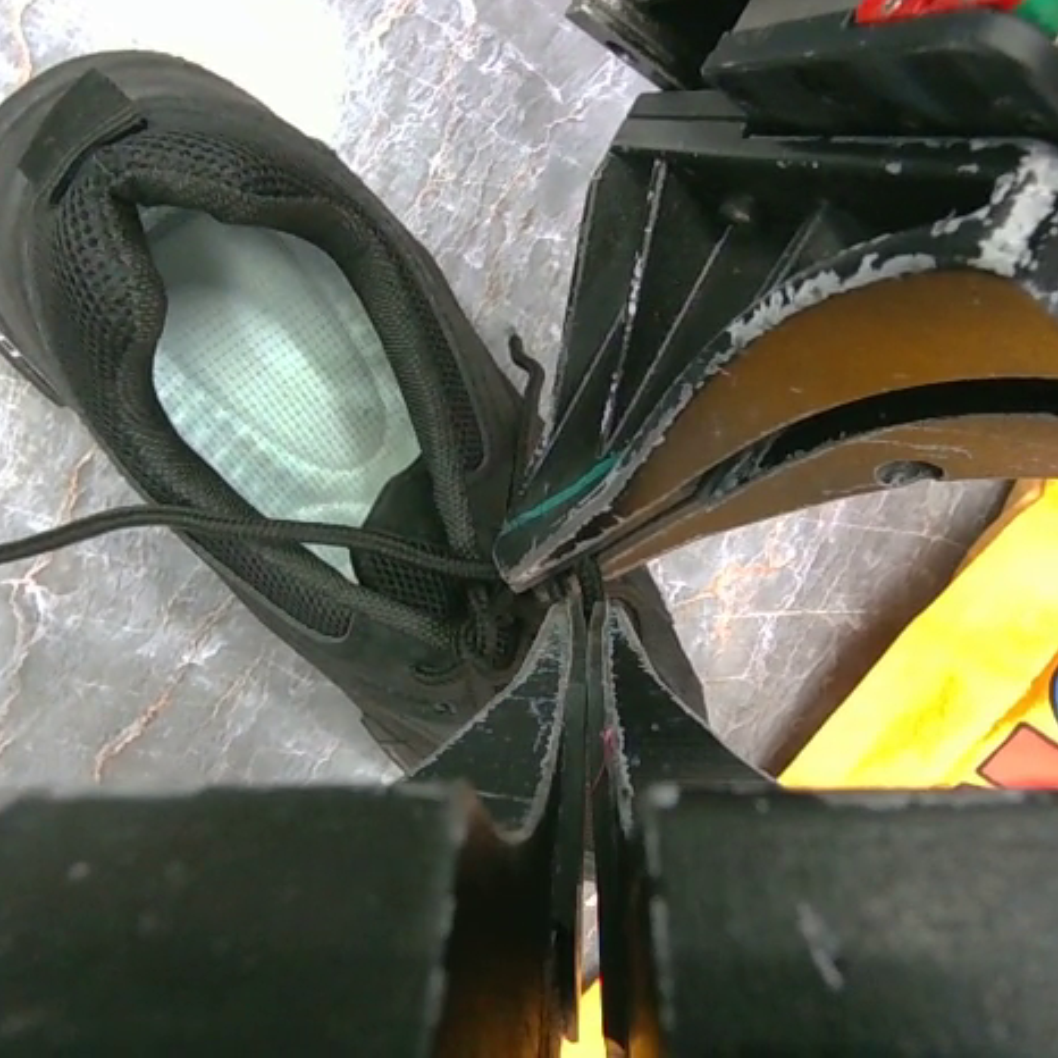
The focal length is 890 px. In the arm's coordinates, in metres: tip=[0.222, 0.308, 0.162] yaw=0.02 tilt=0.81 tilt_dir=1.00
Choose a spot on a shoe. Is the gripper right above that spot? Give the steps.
Shoe: pixel (187, 273)
Going straight down, the gripper lands at: (346, 494)
Offset right in the picture ≈ -0.046 m
Offset up in the picture ≈ 0.064 m
Picture right, in the arm's axes = (cos(yaw), sin(yaw)) = (cos(0.02), sin(0.02)) = (1.000, 0.020)
Picture up, in the arm's axes = (-sin(yaw), cos(yaw)) = (-0.020, 1.000)
Move = offset right × picture right + offset up × picture up = -0.046 × (1.000, 0.020) + 0.064 × (-0.020, 1.000) = (-0.047, 0.063) m
Goal = tip + move = (0.222, 0.308) + (-0.047, 0.063) = (0.175, 0.371) m
Distance to move = √((-0.047)² + 0.063²) = 0.079 m
Lined up (within 0.02 m)? 0.079 ≥ 0.02, so no
